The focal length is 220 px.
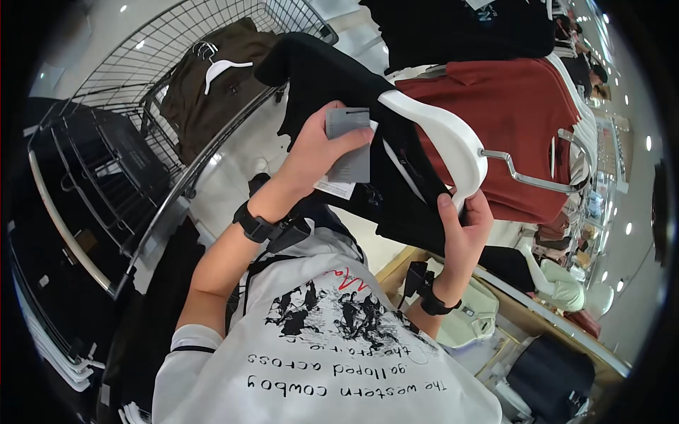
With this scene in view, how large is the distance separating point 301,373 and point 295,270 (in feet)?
0.657

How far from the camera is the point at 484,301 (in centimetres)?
110.3

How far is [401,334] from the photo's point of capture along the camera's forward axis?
22.4 cm

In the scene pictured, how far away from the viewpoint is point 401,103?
17.2cm

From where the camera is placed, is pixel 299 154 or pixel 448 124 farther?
pixel 299 154

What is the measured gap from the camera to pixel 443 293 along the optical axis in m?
0.274

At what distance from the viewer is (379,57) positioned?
1381 millimetres

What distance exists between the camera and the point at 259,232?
0.849 ft

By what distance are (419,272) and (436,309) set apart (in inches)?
2.67

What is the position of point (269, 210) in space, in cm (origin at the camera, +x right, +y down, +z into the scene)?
(-8.3, -0.4, 25.1)

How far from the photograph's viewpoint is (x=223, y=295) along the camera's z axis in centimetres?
27.1

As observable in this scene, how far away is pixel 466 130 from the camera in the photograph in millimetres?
146

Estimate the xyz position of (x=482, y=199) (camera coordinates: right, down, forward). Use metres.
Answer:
(0.170, -0.016, 0.217)

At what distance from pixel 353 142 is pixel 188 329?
0.301 m

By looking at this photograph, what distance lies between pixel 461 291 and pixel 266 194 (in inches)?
11.22

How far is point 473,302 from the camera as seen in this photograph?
1.119 metres

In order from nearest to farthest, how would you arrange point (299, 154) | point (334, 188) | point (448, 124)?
point (448, 124) < point (299, 154) < point (334, 188)

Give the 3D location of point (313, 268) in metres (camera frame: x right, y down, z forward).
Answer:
(-0.043, 0.092, 0.353)

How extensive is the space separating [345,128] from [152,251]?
139.8 cm

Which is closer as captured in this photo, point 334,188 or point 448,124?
point 448,124

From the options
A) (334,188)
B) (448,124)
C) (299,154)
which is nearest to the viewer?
(448,124)

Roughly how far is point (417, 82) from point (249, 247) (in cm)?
74.4
